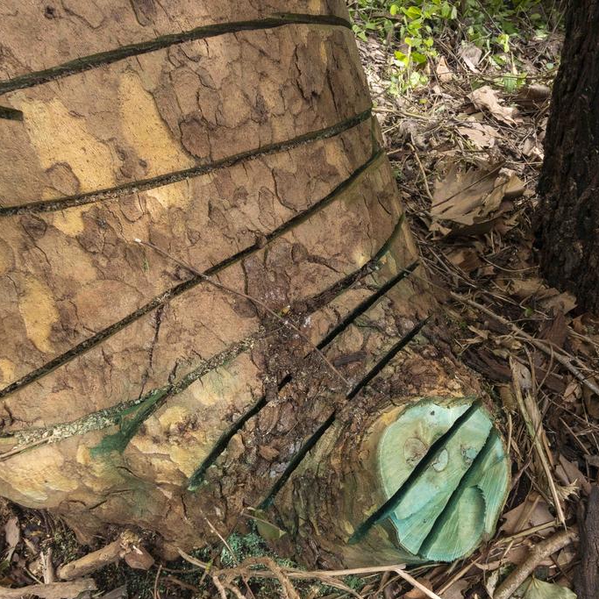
Operator: Before I do anything, I need to know how wide the tree rings on cut surface at (442, 477) is.
(1) 29 cm
(2) 14 cm
Robot: (2)
Operator: Can I get the width of the fallen dry leaf at (474, 197)?
(1) 14 cm
(2) 10 cm
(3) 21 cm
(4) 7 cm
Robot: (1)
Operator: Which object lies further away from the lens, the small stick at (582, 381) or the tree rings on cut surface at (442, 477)?
(1) the tree rings on cut surface
(2) the small stick
Robot: (2)
